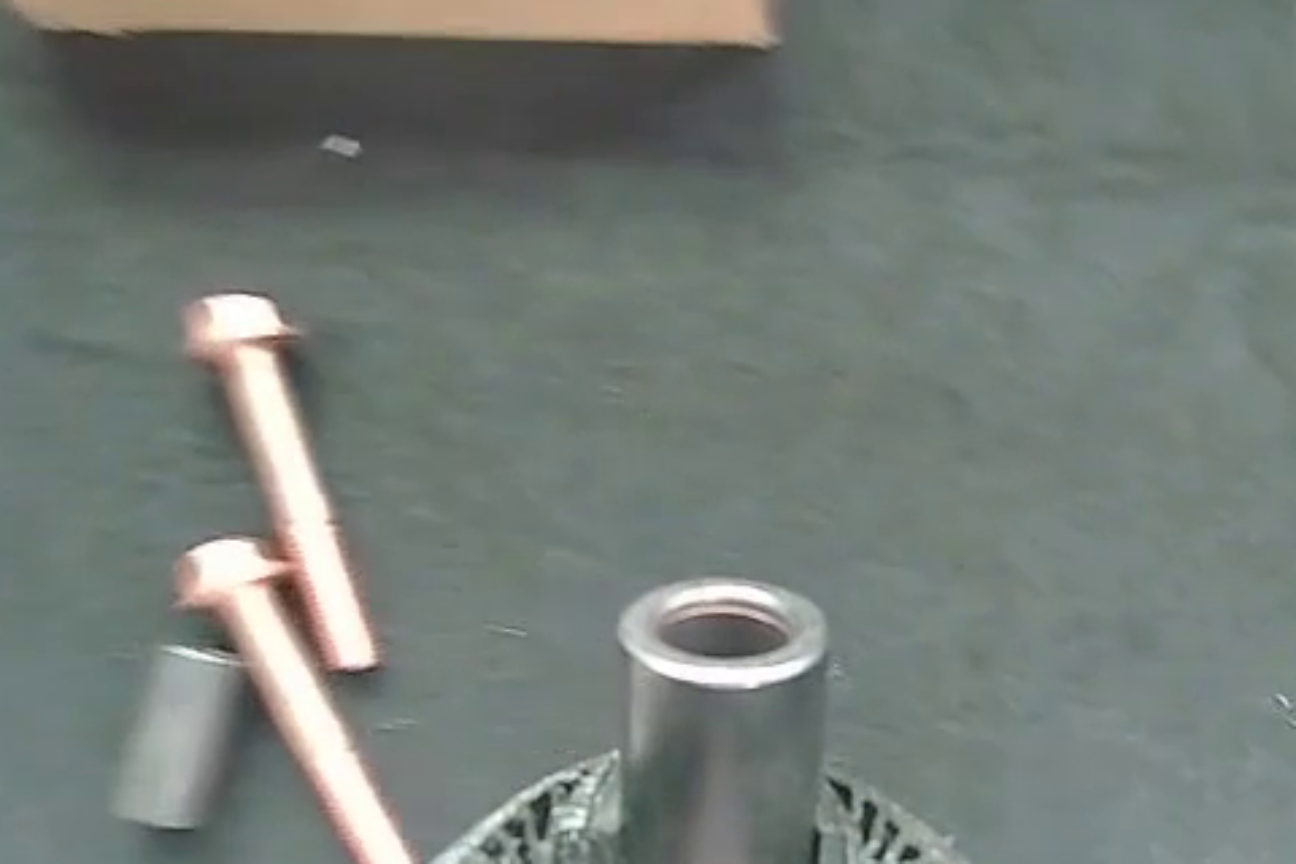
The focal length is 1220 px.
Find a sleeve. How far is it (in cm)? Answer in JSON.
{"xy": [724, 708], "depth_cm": 10.9}
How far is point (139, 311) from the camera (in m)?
0.268
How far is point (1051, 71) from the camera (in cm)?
26.6
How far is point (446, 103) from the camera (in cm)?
27.0
